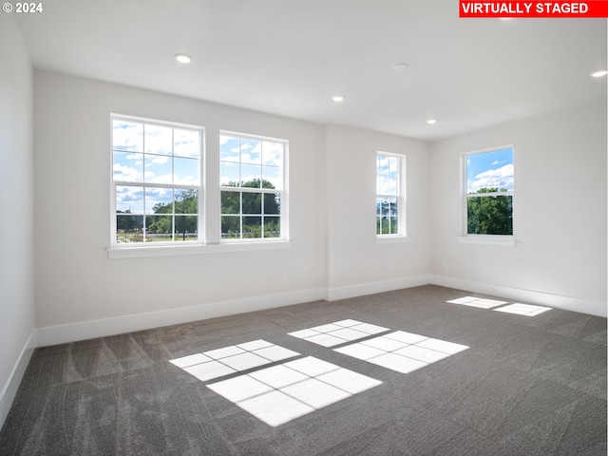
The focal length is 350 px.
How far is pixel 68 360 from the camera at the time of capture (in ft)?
10.4

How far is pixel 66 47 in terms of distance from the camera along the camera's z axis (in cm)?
307

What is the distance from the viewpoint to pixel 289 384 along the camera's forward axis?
9.00ft

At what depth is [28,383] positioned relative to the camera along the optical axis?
2.72 m

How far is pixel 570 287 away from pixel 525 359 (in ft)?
7.90

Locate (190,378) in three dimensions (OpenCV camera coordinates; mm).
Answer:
(-915, 1214, 2830)

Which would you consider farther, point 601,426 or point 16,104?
point 16,104

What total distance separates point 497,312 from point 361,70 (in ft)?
12.0

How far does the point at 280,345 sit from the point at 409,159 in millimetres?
4496

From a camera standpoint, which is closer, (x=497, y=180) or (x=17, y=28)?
(x=17, y=28)

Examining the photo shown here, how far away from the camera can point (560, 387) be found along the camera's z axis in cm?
270

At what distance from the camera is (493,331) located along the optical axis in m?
4.02

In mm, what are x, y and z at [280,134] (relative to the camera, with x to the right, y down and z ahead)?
(-343, -1378, 5168)

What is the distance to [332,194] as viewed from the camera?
5547mm

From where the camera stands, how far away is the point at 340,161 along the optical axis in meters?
5.66

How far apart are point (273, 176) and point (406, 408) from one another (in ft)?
12.0

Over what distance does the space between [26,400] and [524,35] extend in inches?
185

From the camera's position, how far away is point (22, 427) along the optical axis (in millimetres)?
2160

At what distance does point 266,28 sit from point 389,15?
95 cm

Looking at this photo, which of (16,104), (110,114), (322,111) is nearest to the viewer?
(16,104)

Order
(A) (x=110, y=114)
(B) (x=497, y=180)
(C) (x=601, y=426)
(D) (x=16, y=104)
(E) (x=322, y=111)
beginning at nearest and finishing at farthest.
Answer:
(C) (x=601, y=426) → (D) (x=16, y=104) → (A) (x=110, y=114) → (E) (x=322, y=111) → (B) (x=497, y=180)

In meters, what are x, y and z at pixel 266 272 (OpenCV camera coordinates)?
(-0.54, 0.63, 5.03)

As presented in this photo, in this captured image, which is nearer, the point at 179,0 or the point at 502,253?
the point at 179,0
